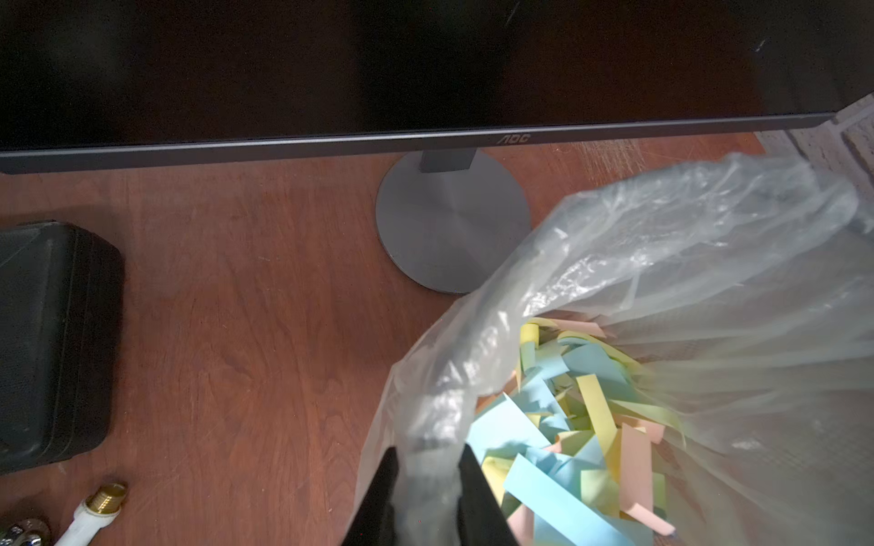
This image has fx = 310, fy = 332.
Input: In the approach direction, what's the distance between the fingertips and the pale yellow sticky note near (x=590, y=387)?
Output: Roughly 7.7 cm ahead of the tips.
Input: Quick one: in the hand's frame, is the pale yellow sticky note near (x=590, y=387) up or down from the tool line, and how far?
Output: Go 5.4 cm down.
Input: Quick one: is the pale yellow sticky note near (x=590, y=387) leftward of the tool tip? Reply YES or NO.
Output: NO
